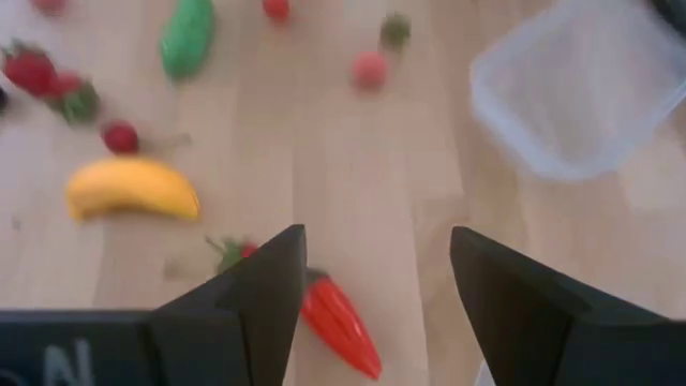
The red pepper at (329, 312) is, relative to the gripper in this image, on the left.
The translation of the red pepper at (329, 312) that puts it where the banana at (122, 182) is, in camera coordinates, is 0.144 m to the left, 0.085 m up and 0.013 m forward.
